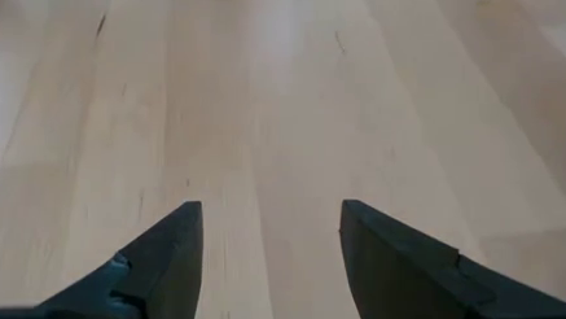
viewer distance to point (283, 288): 7 in
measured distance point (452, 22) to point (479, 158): 4 in
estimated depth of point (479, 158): 9 in
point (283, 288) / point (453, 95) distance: 6 in
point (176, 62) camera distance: 11 in
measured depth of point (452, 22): 11 in
